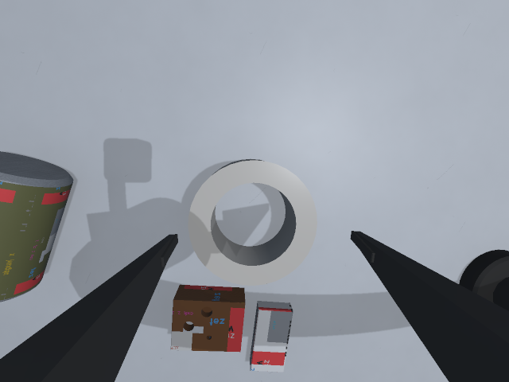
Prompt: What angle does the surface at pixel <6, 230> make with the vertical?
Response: 49°.

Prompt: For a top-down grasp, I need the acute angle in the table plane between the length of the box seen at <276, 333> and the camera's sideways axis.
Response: 83°.

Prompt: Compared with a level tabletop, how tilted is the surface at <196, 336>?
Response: 0°.

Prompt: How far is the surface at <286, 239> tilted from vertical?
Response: 0°.

